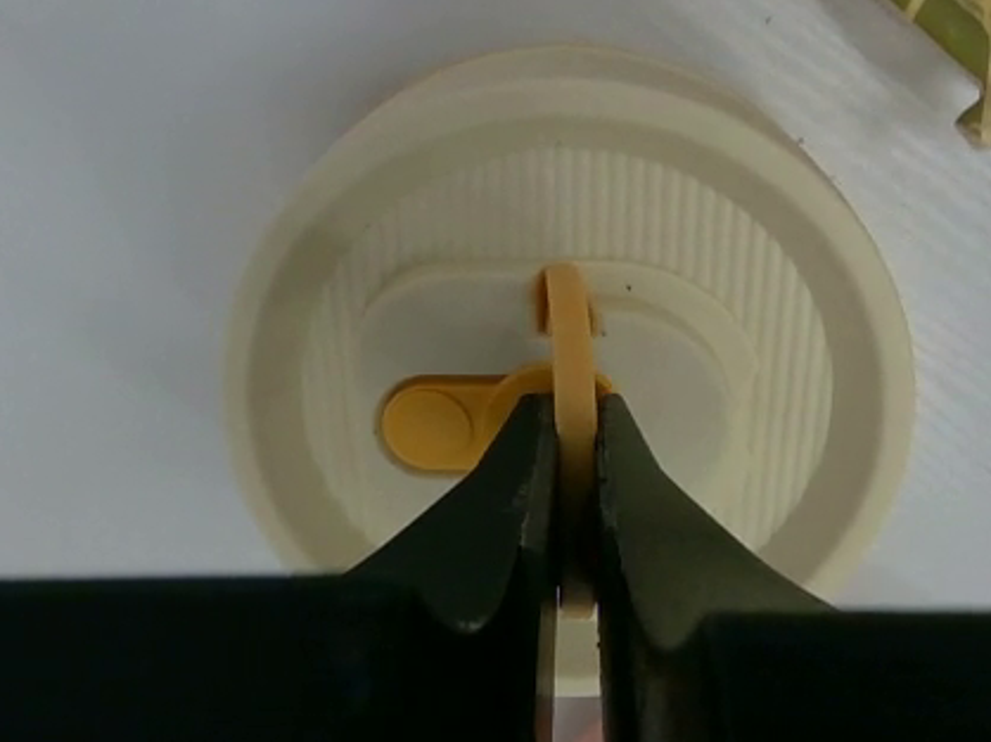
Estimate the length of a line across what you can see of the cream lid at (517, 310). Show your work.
Physical size ≈ 10.8 cm
Edge pixels: (235, 297), (905, 328)
Size in the image = √((905 - 235)² + (328 - 297)²) = 671 px
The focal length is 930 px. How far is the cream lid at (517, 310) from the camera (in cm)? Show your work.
Distance from the camera = focal length · physical size / size in the image = 930 · 10.8 / 671 = 15.0 cm
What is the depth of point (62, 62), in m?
0.20
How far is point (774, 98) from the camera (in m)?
0.20
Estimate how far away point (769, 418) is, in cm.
15.8
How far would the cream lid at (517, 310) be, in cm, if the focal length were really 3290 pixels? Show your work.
Distance from the camera = focal length · physical size / size in the image = 3290 · 10.8 / 671 = 53.0 cm
